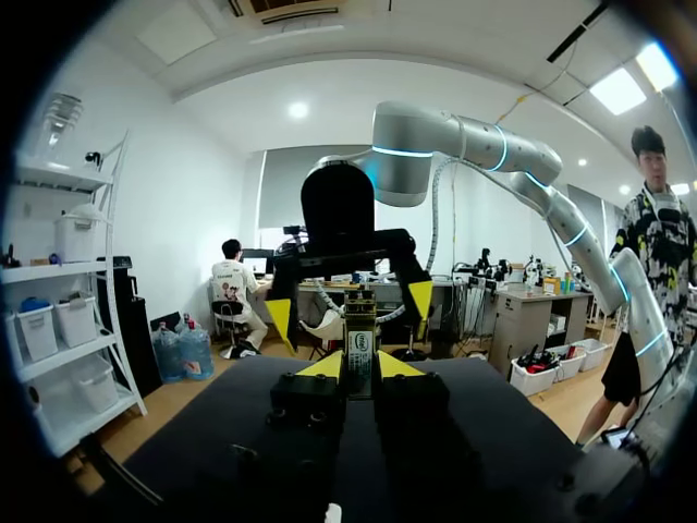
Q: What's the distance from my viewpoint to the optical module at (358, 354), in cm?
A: ~10.1 centimetres
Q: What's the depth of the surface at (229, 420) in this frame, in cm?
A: ~29.1 centimetres
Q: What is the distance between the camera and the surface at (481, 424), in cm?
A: ~28.9 centimetres
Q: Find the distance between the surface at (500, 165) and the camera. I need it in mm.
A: ~349 millimetres
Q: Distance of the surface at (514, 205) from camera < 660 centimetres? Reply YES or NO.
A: YES
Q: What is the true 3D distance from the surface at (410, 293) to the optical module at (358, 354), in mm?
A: ~77 millimetres
